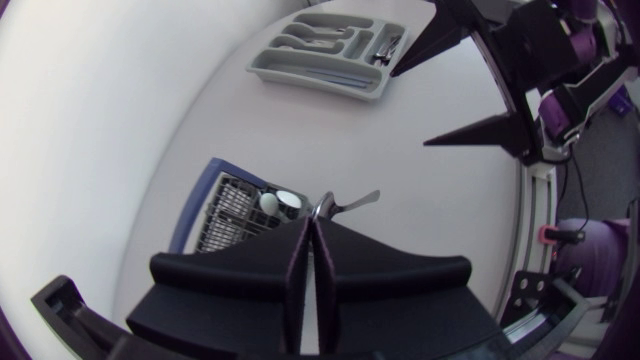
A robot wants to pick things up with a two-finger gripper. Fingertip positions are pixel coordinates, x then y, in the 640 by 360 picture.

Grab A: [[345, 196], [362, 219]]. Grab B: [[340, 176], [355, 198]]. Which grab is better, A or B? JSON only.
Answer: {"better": "A", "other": "misses"}

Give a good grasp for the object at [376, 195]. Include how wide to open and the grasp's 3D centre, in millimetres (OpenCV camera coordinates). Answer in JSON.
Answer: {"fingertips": [[342, 216], [383, 189]], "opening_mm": 80, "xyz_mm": [86, 65, 356]}

